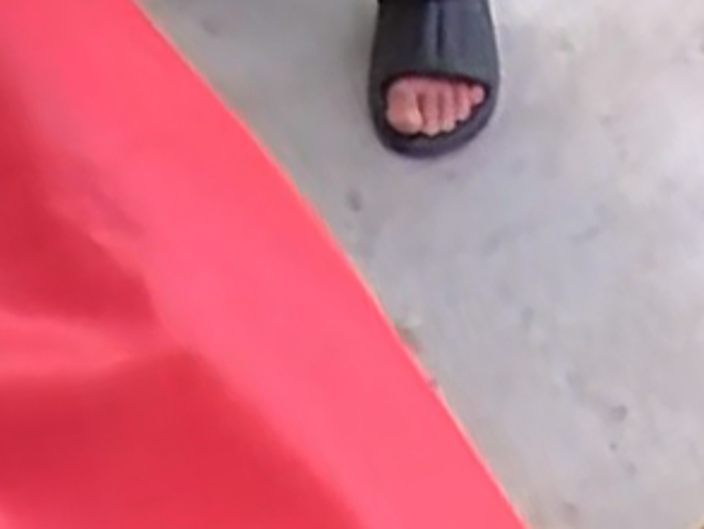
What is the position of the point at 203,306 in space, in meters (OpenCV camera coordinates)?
(-0.057, 0.016, 0.695)

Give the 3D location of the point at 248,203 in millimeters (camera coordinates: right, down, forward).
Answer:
(-40, -24, 703)

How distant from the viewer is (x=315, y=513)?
68.3 centimetres

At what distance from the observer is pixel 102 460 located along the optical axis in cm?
67.2

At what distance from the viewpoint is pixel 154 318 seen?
2.265ft

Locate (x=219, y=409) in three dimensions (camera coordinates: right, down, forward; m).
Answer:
(-0.050, 0.055, 0.691)

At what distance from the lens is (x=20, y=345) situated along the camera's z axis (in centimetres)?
68.1

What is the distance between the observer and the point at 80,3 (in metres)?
0.800

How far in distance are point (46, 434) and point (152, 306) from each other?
6.1cm

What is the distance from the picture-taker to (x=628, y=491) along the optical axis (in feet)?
2.199

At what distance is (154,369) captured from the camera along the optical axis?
2.252 feet

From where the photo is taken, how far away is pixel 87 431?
2.216 ft

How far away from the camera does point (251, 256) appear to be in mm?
701
